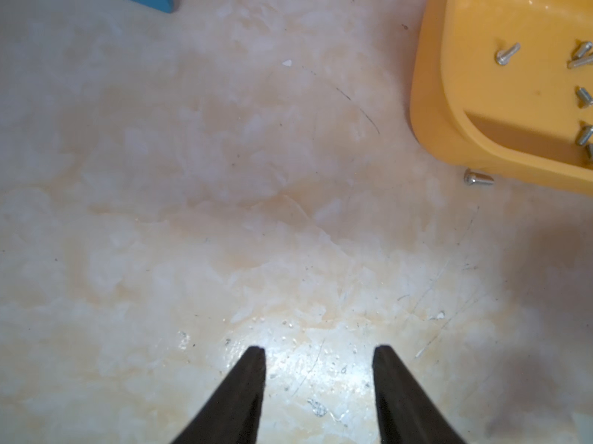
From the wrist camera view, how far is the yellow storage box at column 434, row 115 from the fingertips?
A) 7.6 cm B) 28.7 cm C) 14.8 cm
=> C) 14.8 cm
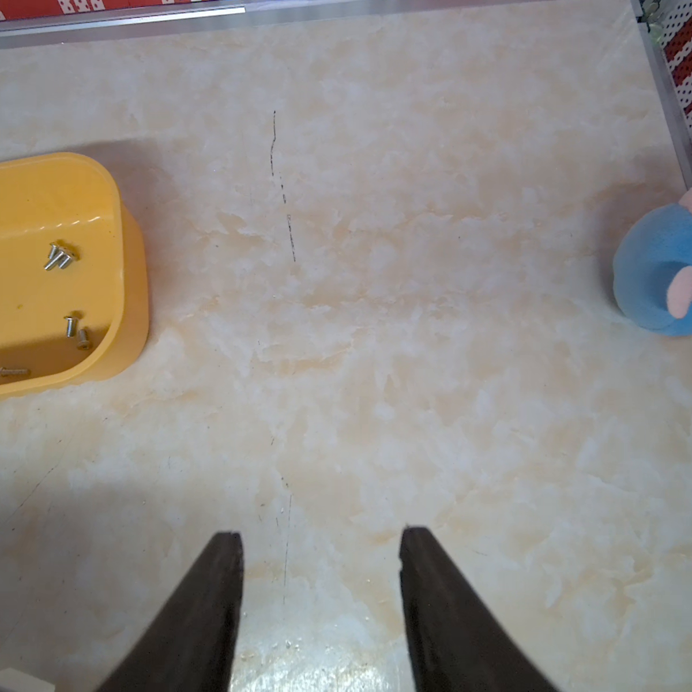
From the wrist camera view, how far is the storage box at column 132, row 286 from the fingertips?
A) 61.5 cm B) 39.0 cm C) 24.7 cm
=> C) 24.7 cm
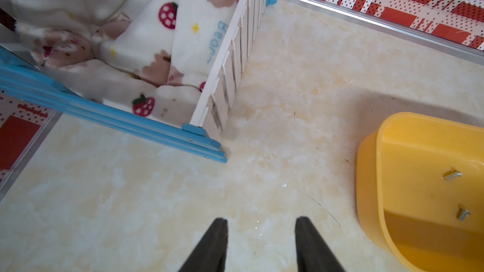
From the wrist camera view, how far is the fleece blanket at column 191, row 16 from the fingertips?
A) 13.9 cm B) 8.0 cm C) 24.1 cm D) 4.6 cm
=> C) 24.1 cm
